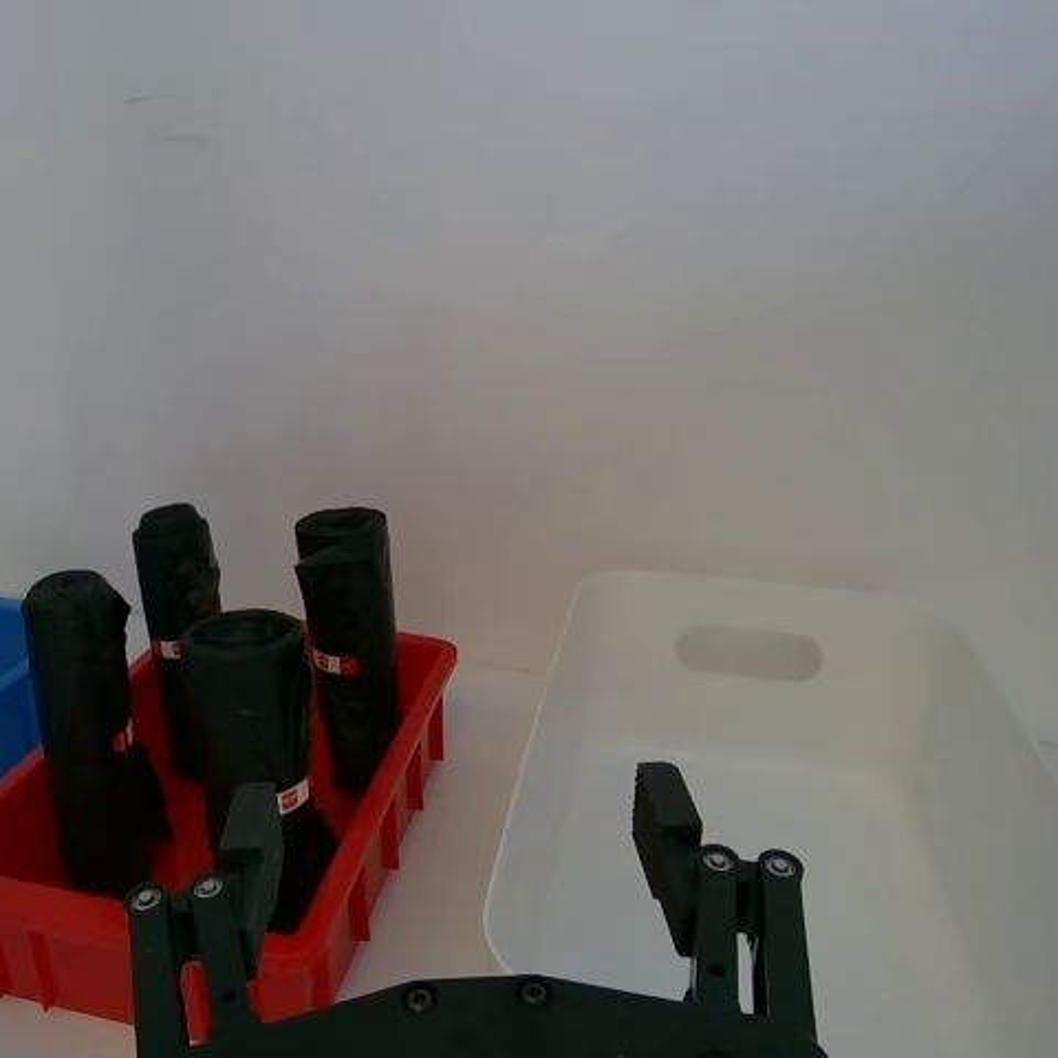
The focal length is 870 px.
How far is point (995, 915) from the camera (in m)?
0.347
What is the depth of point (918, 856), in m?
0.424
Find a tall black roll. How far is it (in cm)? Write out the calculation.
Position in the image: (247, 655)
Endpoints: (203, 780), (307, 763)
Size in the image = √((307 - 203)² + (780 - 763)²) = 105 px
Physical size ≈ 4.2 cm
Depth = focal length · physical size / size in the image = 870 · 4.2 / 105 = 34.8 cm
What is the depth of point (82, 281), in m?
0.602
